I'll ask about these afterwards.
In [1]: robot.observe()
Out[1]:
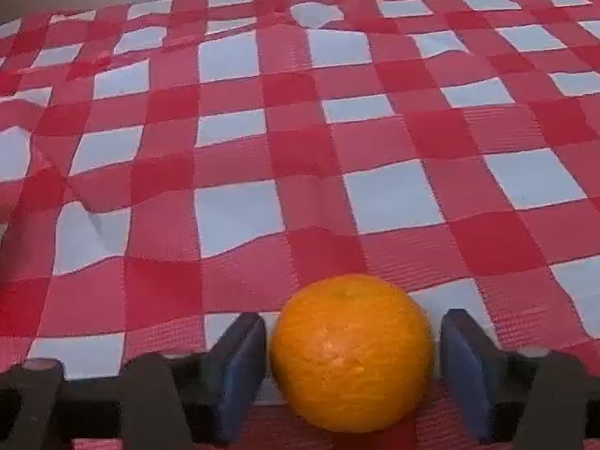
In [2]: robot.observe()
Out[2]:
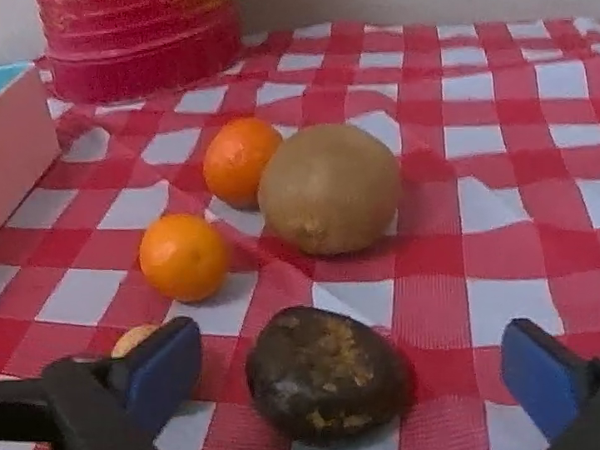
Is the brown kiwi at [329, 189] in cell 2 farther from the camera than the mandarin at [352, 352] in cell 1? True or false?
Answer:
true
